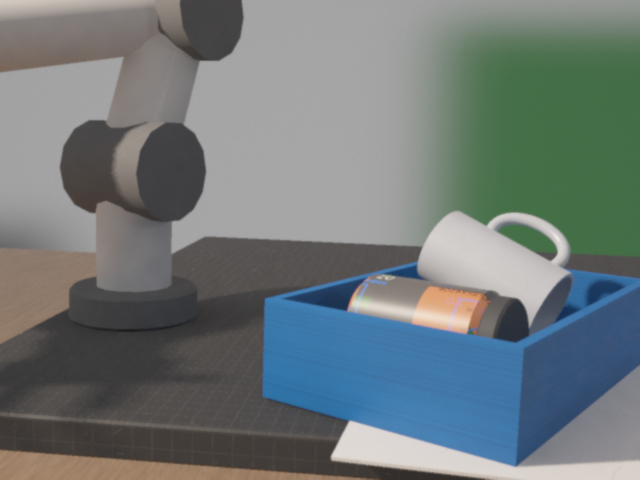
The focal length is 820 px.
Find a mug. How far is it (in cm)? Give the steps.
Position in the image: (500, 263)
Edge pixels: (437, 224), (568, 295)
Size in pixels = √((568 - 437)² + (295 - 224)²) = 149 px
Real size ≈ 12.3 cm
Distance = focal length · real size / size in pixels = 820 · 12.3 / 149 = 67.7 cm
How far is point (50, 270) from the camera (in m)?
4.871
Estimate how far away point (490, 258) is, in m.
0.654
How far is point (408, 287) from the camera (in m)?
0.619
